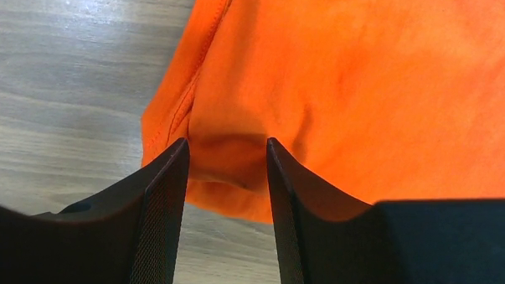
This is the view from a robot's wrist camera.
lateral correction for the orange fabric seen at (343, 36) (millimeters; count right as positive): 56
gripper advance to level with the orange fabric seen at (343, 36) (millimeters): 43
